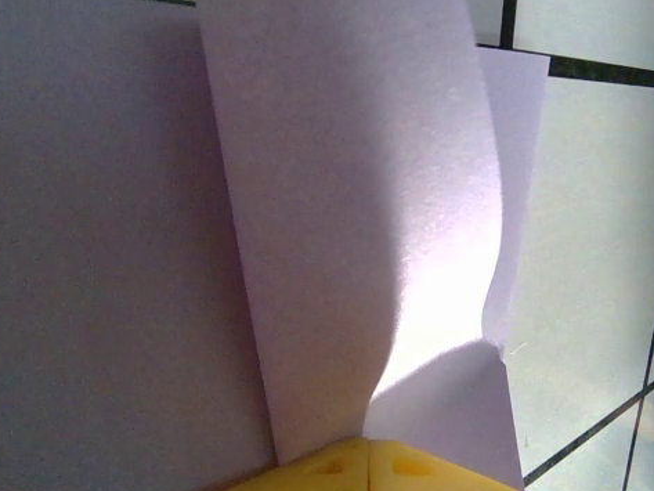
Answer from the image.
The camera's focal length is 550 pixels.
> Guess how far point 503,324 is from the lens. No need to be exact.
Around 11 cm
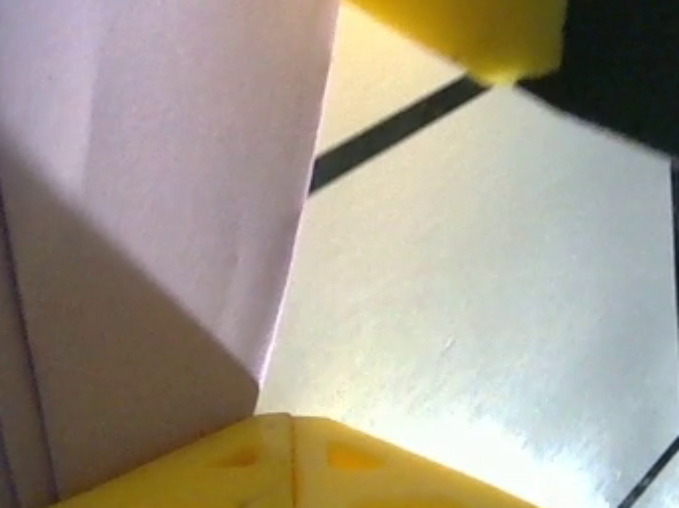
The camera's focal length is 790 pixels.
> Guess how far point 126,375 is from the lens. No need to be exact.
Around 8 cm
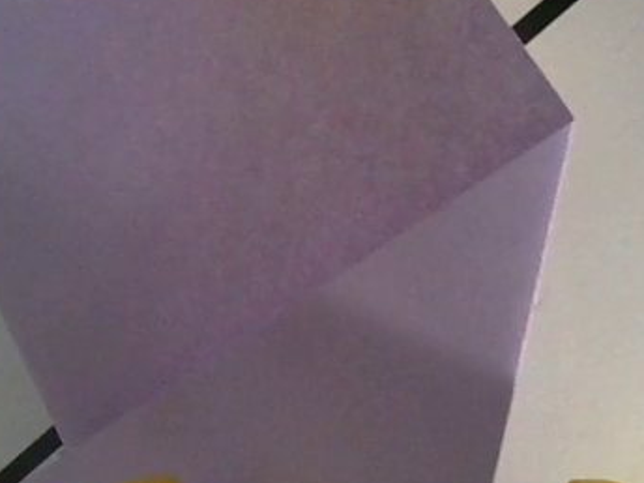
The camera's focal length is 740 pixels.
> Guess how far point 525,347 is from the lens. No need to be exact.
Around 11 cm
